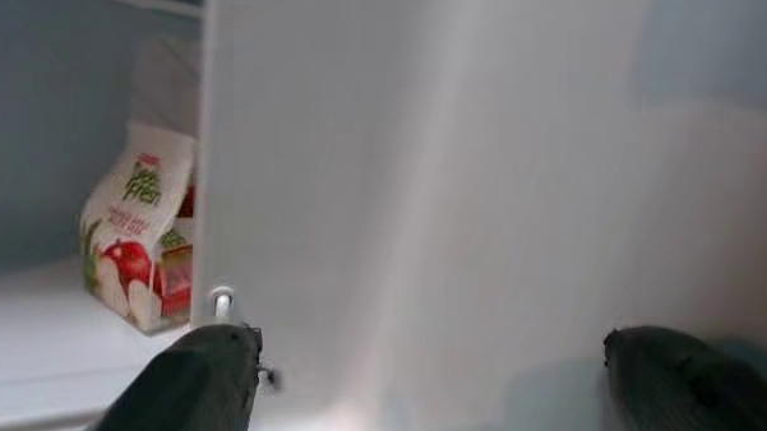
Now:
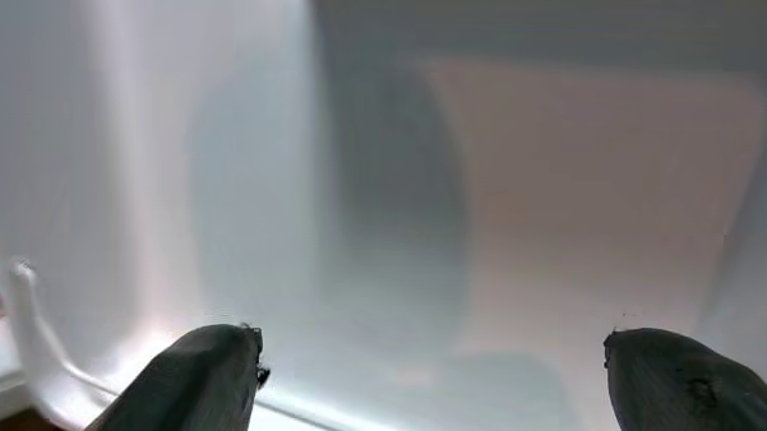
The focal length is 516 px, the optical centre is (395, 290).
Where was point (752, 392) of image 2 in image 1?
on the gripper
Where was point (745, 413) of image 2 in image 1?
on the gripper
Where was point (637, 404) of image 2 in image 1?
on the gripper
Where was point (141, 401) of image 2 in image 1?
on the gripper
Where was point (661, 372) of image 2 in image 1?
on the gripper
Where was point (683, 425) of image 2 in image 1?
on the gripper
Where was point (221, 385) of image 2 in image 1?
on the gripper
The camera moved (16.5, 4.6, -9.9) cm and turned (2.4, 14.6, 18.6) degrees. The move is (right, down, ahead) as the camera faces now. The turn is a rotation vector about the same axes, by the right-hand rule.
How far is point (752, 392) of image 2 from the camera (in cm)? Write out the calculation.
Same point in image 1: it moves with the camera, so can't triangulate
Estimated depth ≈ 7.0 cm
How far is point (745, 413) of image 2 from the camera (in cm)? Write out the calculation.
Same point in image 1: it moves with the camera, so can't triangulate
Estimated depth ≈ 6.6 cm
